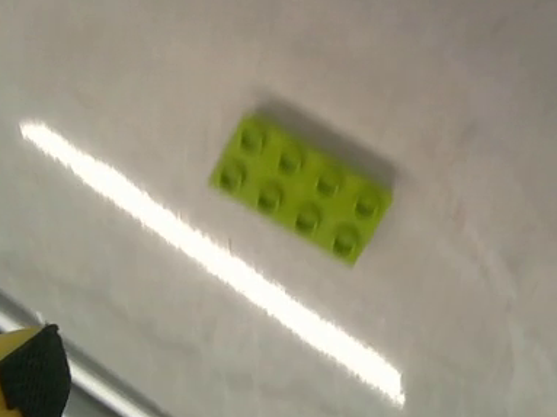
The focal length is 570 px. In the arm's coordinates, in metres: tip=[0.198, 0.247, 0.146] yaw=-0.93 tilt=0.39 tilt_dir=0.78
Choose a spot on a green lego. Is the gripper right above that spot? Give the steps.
Green lego: at (301, 188)
Spot straight below the gripper: (346, 214)
Gap right in the picture ≈ -0.016 m
Gap up in the picture ≈ 0.010 m
Picture right, in the arm's axes = (cos(yaw), sin(yaw)) = (cos(-0.93), sin(-0.93)) = (0.598, -0.802)
Picture up, in the arm's axes = (-sin(yaw), cos(yaw)) = (0.802, 0.598)
Move = gap right × picture right + gap up × picture up = -0.016 × (0.598, -0.802) + 0.010 × (0.802, 0.598) = (-0.002, 0.019) m
Target = tip + move = (0.198, 0.247) + (-0.002, 0.019) = (0.196, 0.266) m
Length of the move = √((-0.002)² + 0.019²) = 0.019 m
Lined up (within 0.02 m)? 0.019 < 0.02, so yes
